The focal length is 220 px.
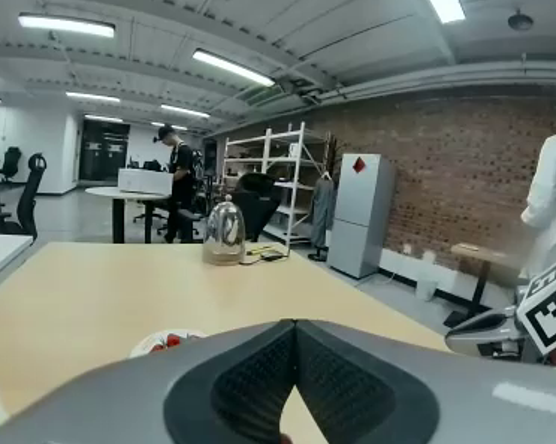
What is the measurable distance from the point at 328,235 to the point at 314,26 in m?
2.610

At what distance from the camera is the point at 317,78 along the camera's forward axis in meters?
2.945

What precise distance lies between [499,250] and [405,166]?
4.851ft

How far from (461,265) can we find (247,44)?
3.591 metres

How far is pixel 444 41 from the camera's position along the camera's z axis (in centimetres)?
146.2

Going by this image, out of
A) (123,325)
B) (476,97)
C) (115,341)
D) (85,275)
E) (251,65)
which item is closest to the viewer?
(115,341)

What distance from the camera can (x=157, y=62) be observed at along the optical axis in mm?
3032

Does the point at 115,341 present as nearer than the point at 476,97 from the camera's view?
Yes

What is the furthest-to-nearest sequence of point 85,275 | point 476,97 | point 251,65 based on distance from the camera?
point 251,65
point 476,97
point 85,275

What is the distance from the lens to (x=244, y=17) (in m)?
1.939

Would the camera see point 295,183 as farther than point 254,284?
Yes

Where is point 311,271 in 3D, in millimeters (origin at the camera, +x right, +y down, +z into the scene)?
(123, 182, 813)

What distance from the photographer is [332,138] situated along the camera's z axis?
11.273 ft

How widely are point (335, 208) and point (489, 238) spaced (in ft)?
5.940

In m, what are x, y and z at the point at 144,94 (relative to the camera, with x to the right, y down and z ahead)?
(-3.115, -2.889, 4.364)

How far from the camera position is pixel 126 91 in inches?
162.77

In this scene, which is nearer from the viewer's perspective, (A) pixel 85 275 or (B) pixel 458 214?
(A) pixel 85 275

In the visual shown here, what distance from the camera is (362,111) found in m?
3.007

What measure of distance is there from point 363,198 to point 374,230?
1.410 ft

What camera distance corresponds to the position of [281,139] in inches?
146.74

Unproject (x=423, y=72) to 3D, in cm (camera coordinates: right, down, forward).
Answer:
(159.9, -165.6, 191.6)

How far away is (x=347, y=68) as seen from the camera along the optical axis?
275.9cm

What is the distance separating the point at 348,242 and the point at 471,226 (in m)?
1.420
